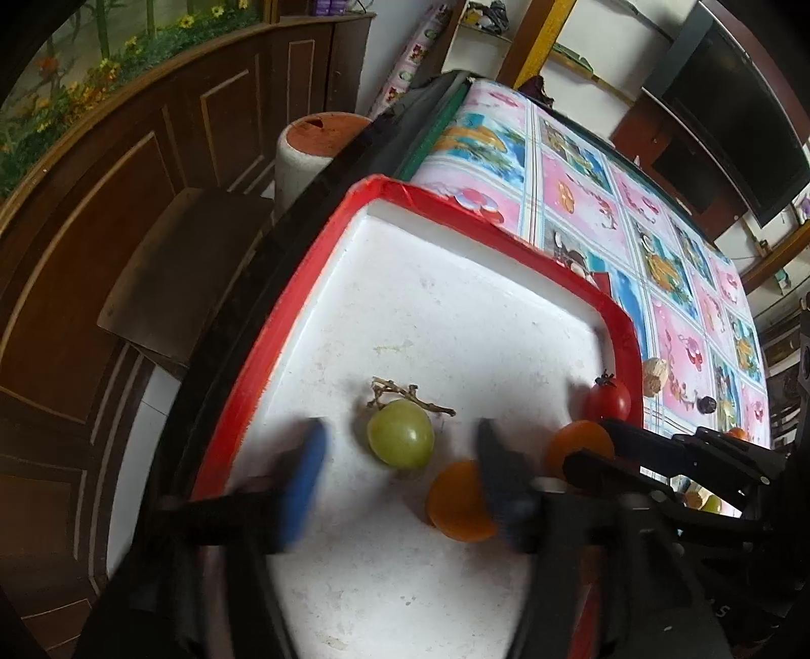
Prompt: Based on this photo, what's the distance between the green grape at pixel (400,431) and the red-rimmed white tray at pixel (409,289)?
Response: 3.1 inches

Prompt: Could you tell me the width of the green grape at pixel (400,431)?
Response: 1.0 inches

